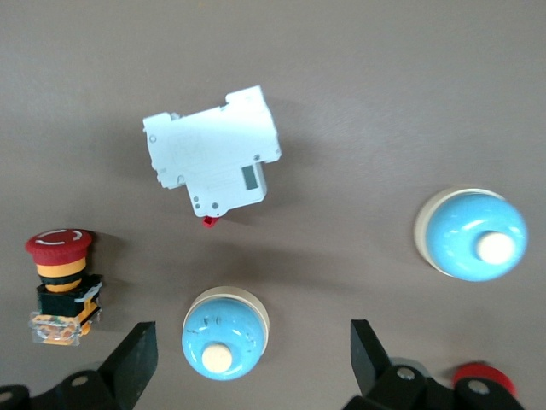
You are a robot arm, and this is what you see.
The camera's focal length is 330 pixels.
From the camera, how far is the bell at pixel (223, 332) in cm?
It's about 21.8 cm away.
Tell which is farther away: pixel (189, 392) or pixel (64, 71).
Farther: pixel (189, 392)
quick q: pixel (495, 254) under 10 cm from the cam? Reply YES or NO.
NO
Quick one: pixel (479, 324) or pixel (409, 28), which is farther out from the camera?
It's pixel (479, 324).
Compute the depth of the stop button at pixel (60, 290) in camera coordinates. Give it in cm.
22.6 cm from the camera.
